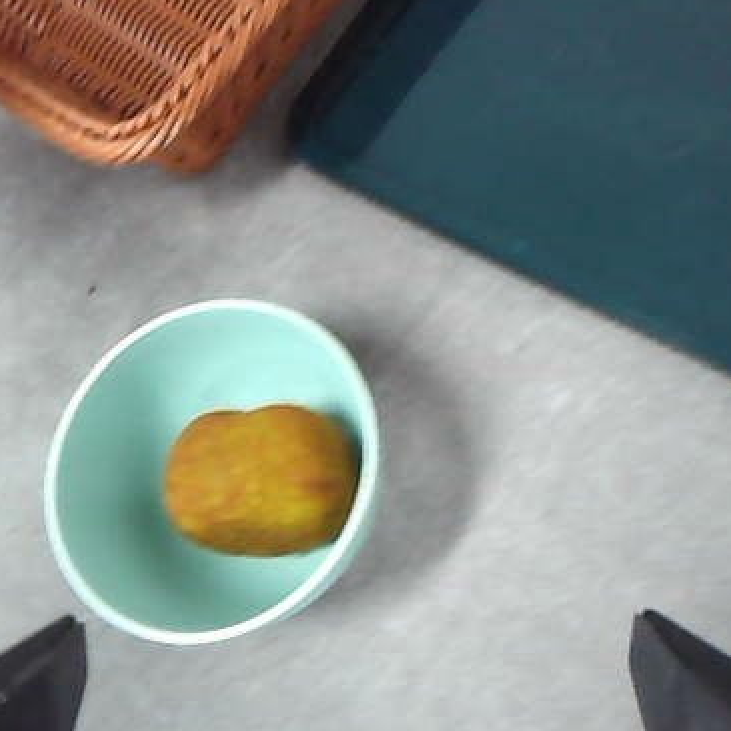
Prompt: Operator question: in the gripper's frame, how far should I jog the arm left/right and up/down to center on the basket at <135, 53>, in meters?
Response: left by 0.108 meters, up by 0.082 meters

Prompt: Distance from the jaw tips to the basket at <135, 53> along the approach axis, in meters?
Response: about 0.370 meters

